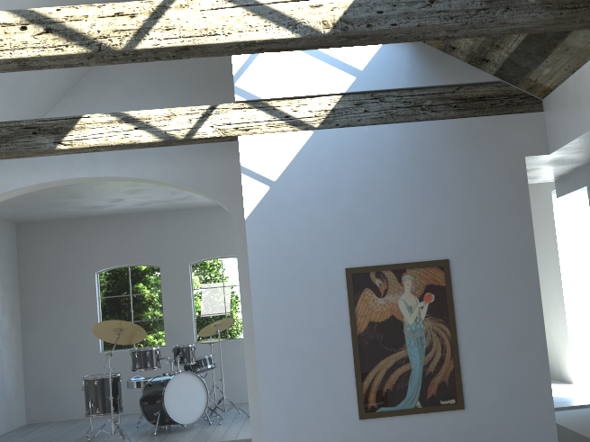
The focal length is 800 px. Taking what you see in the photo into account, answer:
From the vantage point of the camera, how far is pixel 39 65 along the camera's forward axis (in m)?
3.86

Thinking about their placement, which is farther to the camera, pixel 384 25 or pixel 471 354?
pixel 471 354

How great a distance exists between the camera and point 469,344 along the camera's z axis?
5.53m

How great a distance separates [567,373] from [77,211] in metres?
7.05

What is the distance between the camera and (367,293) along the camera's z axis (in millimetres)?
5570

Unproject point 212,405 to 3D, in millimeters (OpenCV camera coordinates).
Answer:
(-1215, 2717, 11819)

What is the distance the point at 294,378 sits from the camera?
5515 mm

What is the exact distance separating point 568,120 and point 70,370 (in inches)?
349

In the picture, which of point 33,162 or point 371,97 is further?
point 33,162

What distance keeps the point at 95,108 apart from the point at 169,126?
5.18 feet

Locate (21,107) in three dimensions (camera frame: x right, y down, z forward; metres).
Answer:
(-2.20, -0.91, 6.54)

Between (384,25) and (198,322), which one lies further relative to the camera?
(198,322)

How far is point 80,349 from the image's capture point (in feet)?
39.1

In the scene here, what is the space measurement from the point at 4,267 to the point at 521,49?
865cm

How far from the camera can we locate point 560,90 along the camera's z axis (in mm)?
5334

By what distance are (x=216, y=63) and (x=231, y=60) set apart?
0.13 m

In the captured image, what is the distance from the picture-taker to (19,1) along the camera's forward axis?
17.7 feet

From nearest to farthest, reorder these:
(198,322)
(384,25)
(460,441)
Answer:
1. (384,25)
2. (460,441)
3. (198,322)

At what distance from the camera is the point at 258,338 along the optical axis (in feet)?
18.2

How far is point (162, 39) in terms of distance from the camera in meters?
3.75

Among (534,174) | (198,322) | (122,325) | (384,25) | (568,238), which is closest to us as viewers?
(384,25)

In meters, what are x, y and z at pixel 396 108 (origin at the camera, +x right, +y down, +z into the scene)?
(0.73, -0.81, 5.73)

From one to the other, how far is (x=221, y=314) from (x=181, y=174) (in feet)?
17.8
